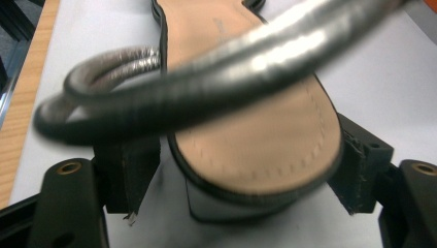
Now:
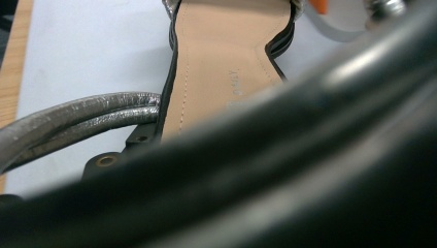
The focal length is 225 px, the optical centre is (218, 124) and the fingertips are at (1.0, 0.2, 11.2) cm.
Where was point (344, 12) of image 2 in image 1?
out of view
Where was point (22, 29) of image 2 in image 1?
[45, 30]
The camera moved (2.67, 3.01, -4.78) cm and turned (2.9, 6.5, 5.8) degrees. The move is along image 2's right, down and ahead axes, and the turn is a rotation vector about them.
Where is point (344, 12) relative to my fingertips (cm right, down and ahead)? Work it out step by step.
Match in image 1: out of view, so can't triangulate
Estimated depth ≈ 23.2 cm
Right of the camera ≈ 13.2 cm
Down from the camera ≈ -11.6 cm
From the fingertips = (right, down, depth) - fingertips = (13.2, -11.6, 23.2) - (1.0, 0.2, 11.2) = (12.2, -11.8, 12.0) cm
Would closing now pinch that exact spot? no
